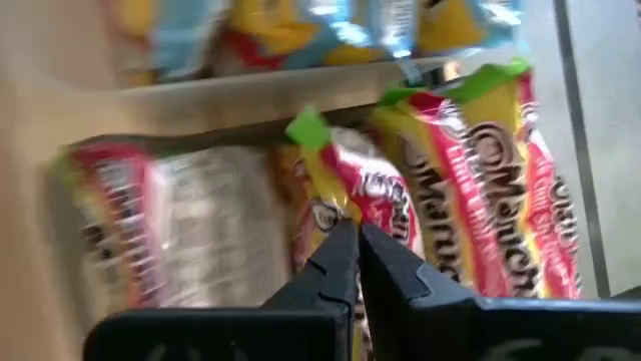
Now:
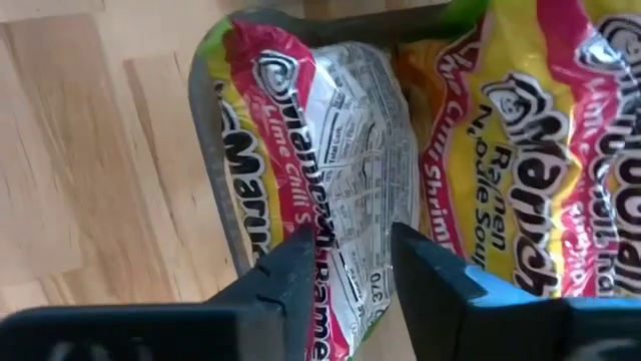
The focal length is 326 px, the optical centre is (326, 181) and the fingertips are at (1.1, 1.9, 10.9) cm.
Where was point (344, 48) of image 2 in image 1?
[199, 155]
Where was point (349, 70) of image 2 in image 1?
[198, 172]
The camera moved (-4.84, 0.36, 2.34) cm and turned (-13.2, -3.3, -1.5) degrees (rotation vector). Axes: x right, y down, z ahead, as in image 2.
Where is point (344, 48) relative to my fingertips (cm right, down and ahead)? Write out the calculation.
Match in image 1: (199, 155)
Lens distortion: small
With the camera's turn undone = (199, 155) rotated by (13.2, 3.3, 1.5) degrees = (217, 75)
Parallax in x = 217 - 344 = -127 px
Pixels from centre = 217 - 326 = -109 px
Depth = (focal length · move right - pixels from centre · move ahead) / parallax = (326 · (-4.84) - (-109) · 2.34) / (-127) = (-1577.84 - (-255.06)) / (-127) = -1322.78 / (-127) = 10.4 cm
Right of the camera = (x - centre x) · depth / focal length = (344 - 326) · 10.4 / 326 = 0.6 cm
Down from the camera = (y - centre y) · depth / focal length = (48 - 181) · 10.4 / 326 = -4.2 cm
Offset = (right, down, depth) - fingertips = (0.6, -4.2, 10.4) - (1.1, 1.9, 10.9) = (-0.5, -6.1, -0.5) cm
Would the fingertips close on that exact spot? no
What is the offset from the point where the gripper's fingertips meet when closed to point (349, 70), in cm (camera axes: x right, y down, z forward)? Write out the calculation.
Match in image 1: (198, 172)
Lens distortion: small
With the camera's turn undone = (198, 172) rotated by (13.2, 3.3, 1.5) degrees = (217, 93)
Parallax in x = 217 - 349 = -132 px
Pixels from centre = 217 - 326 = -109 px
Depth = (focal length · move right - pixels from centre · move ahead) / parallax = (326 · (-4.84) - (-109) · 2.34) / (-132) = (-1577.84 - (-255.06)) / (-132) = -1322.78 / (-132) = 10.0 cm
Right of the camera = (x - centre x) · depth / focal length = (349 - 326) · 10.0 / 326 = 0.7 cm
Down from the camera = (y - centre y) · depth / focal length = (70 - 181) · 10.0 / 326 = -3.4 cm
Offset = (right, down, depth) - fingertips = (0.7, -3.4, 10.0) - (1.1, 1.9, 10.9) = (-0.4, -5.3, -0.9) cm
Would the fingertips close on that exact spot? no
